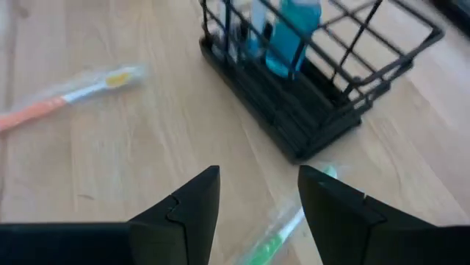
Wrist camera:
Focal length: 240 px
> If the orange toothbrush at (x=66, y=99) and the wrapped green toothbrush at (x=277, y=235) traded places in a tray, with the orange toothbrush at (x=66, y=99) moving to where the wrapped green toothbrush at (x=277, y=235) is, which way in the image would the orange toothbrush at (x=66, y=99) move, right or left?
right
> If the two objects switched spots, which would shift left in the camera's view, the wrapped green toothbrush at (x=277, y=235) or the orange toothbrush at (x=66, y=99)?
the wrapped green toothbrush
